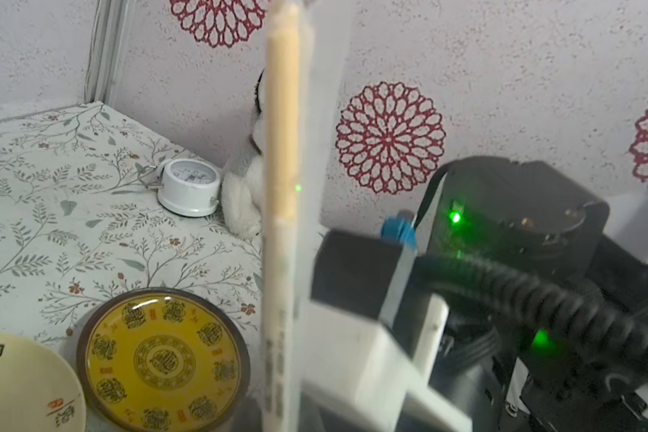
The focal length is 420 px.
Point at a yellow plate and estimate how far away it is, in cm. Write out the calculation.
Position in the image: (161, 354)
Edge pixels: (120, 425), (204, 300)
Size in the image = √((204 − 120)² + (425 − 300)²) = 151 px
Actual size ≈ 13.6 cm
Depth = focal length × actual size ÷ size in the image = 420 × 13.6 ÷ 151 = 37.8 cm
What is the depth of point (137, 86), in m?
0.82
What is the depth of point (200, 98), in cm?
78.1
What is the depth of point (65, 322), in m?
0.38
